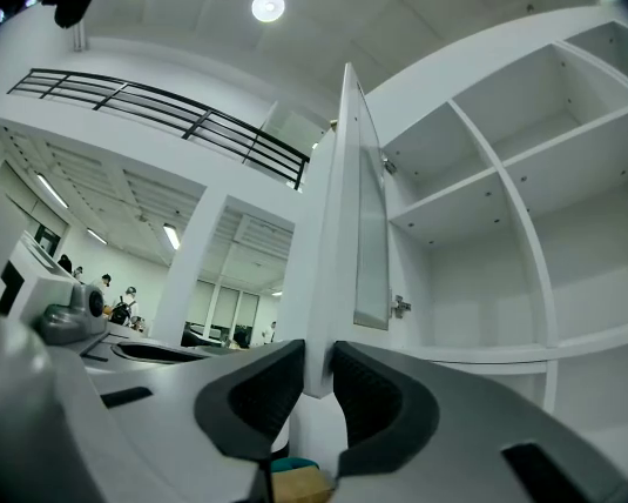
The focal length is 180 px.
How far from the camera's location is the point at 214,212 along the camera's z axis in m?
1.525

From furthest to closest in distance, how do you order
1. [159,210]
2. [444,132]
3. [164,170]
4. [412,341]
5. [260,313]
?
[260,313] > [159,210] > [164,170] > [444,132] > [412,341]

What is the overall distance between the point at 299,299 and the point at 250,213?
1.129m

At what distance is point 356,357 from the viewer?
0.081 m

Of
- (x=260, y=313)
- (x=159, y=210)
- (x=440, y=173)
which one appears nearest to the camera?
(x=440, y=173)

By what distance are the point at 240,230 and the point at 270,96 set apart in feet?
8.751

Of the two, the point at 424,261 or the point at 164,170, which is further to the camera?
the point at 164,170

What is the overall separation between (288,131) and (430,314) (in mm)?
3800

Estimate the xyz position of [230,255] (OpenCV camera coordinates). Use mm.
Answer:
(-1627, 72, 3314)

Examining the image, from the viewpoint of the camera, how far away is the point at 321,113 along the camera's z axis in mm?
2967

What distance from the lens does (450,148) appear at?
0.475m

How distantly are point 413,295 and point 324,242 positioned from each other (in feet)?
1.283

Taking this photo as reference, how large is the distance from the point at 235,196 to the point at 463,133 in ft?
5.913

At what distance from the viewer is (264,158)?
231.9 cm

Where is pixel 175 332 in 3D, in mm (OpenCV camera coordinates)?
(-1055, 596, 1087)

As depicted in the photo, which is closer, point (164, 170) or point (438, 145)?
point (438, 145)

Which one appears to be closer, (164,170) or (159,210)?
(164,170)

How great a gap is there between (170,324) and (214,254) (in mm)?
2491

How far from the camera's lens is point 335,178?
139 millimetres

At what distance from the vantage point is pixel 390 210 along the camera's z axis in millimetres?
445

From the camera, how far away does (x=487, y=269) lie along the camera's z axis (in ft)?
1.175

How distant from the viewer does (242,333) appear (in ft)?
17.680

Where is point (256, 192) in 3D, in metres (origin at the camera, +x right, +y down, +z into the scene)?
(-0.615, -0.635, 1.823)
